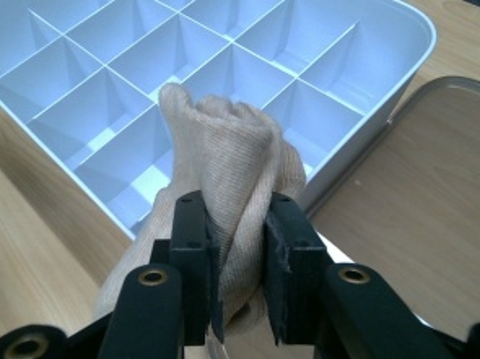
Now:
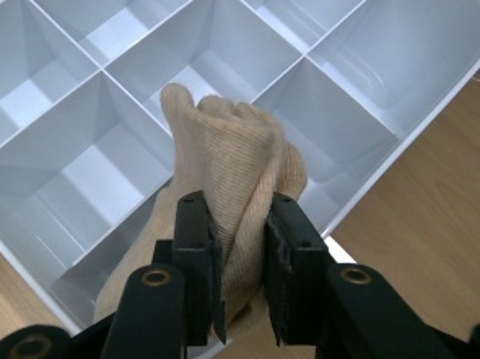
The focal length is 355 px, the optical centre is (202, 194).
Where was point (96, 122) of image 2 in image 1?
[154, 146]
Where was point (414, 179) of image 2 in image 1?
[413, 167]
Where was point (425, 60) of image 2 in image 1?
[399, 74]
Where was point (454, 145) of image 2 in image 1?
[447, 138]
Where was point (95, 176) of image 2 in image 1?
[154, 186]
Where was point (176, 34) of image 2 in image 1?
[206, 81]
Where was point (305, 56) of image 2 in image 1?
[296, 78]
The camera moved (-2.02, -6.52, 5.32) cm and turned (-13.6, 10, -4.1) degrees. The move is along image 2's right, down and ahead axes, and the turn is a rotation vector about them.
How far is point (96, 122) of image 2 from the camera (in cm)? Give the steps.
Match in image 1: (154, 146)
Lens distortion: small
With the camera's turn undone = (154, 146) rotated by (13.6, -10, 4.1) degrees = (90, 45)
Parallax in y = 45 - 122 = -77 px
Pixels from centre = 45 - 194 = -149 px
Depth = (focal length * move down - pixels from centre * move ahead) / parallax = (355 * (-6.52) - (-149) * 5.32) / (-77) = (-2314.6 - (-792.68)) / (-77) = -1521.92 / (-77) = 19.8 cm
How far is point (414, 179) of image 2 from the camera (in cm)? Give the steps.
Match in image 1: (413, 167)
Lens distortion: small
With the camera's turn undone = (413, 167) rotated by (13.6, -10, 4.1) degrees = (347, 98)
Parallax in y = 98 - 179 = -81 px
Pixels from centre = 98 - 194 = -96 px
Depth = (focal length * move down - pixels from centre * move ahead) / parallax = (355 * (-6.52) - (-96) * 5.32) / (-81) = (-2314.6 - (-510.72)) / (-81) = -1803.88 / (-81) = 22.3 cm
